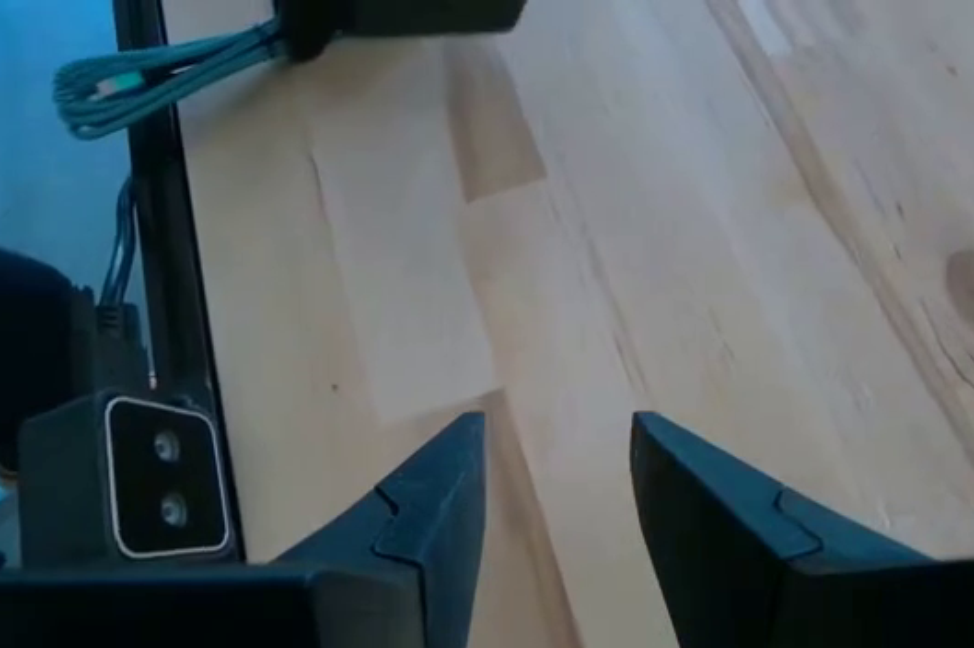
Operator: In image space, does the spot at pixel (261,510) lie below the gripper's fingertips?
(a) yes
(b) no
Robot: (a)
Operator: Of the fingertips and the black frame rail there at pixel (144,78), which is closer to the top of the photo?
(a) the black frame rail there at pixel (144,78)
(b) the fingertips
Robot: (a)
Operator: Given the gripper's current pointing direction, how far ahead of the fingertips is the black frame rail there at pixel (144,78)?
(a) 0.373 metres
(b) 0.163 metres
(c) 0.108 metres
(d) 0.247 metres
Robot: (b)
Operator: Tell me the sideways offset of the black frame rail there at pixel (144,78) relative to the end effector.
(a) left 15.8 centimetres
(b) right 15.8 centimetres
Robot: (a)
